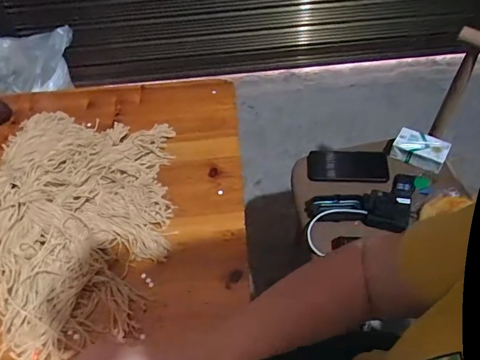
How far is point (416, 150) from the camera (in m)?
0.855
